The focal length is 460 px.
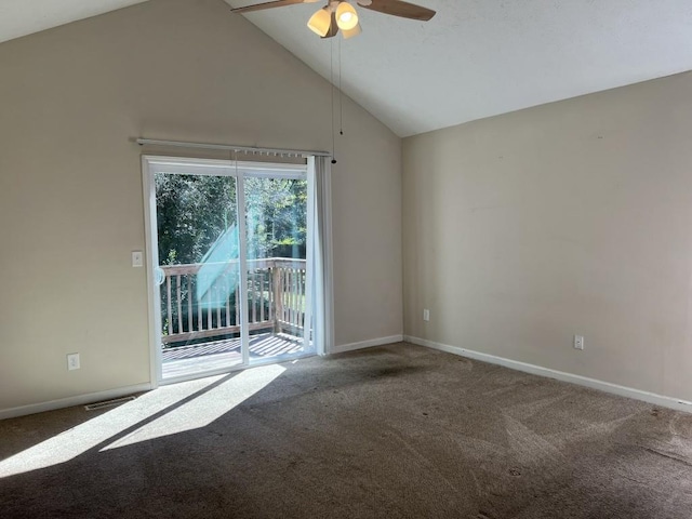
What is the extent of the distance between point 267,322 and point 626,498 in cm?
343

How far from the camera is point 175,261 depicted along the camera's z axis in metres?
4.21

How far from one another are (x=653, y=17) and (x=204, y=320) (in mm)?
4185

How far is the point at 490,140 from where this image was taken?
178 inches

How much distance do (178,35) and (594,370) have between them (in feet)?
15.0

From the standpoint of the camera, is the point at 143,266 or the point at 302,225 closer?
the point at 143,266

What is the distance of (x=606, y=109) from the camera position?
11.9 feet

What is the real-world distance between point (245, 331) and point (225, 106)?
2.16 meters

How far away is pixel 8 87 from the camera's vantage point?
3.35 meters

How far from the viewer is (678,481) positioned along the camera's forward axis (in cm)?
242

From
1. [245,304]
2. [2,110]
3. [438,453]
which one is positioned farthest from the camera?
[245,304]

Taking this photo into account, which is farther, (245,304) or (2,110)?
(245,304)

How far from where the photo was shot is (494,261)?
179 inches

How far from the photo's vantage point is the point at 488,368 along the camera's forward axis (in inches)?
174

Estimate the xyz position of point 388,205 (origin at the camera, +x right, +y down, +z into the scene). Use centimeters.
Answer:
(50, -63, 541)

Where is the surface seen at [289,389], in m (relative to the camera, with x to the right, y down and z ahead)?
(-0.49, 1.12, 3.93)

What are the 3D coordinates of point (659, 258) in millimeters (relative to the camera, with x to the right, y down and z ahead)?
(2327, -4, 3404)

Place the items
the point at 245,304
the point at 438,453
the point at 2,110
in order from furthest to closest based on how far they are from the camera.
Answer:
the point at 245,304, the point at 2,110, the point at 438,453

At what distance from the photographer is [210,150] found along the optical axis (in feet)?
13.9

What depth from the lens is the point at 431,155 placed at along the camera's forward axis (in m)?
5.12

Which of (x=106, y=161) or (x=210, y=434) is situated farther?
(x=106, y=161)

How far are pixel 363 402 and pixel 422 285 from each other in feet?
6.82

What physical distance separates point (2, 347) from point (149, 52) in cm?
261
